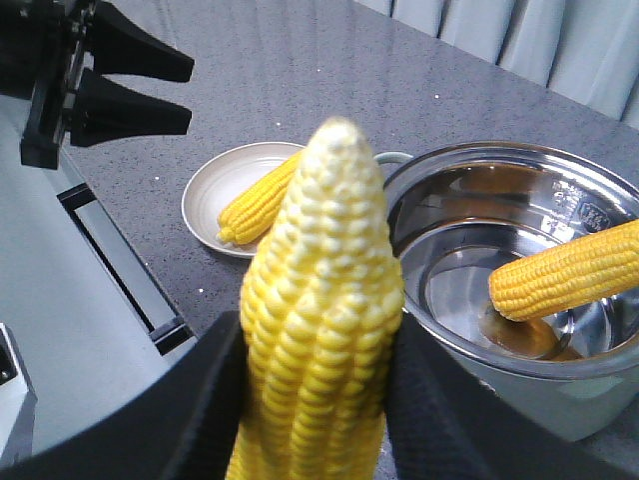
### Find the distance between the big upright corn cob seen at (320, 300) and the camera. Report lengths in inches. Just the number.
3.8

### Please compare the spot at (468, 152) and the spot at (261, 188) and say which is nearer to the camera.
spot at (468, 152)

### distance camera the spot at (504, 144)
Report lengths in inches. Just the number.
18.3

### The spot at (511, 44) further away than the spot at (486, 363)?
yes

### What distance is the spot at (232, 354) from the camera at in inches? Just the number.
3.8

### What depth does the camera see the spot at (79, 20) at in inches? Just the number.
12.8

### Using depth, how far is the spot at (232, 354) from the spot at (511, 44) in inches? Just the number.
33.0

